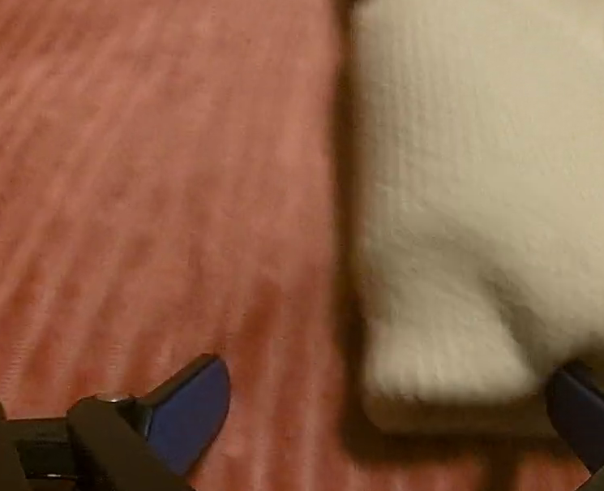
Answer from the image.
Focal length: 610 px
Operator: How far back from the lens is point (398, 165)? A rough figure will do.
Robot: 6 in
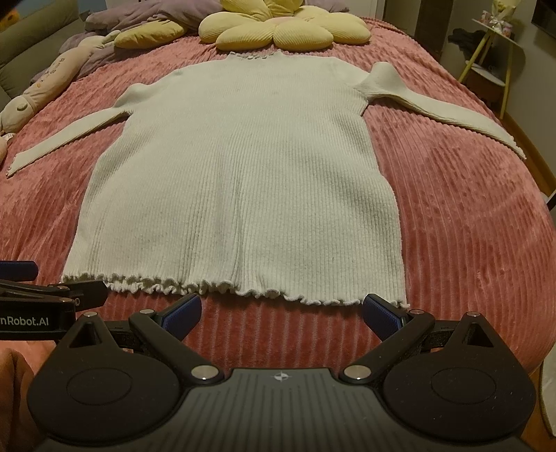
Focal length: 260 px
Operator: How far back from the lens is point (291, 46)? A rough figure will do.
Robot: 20 in
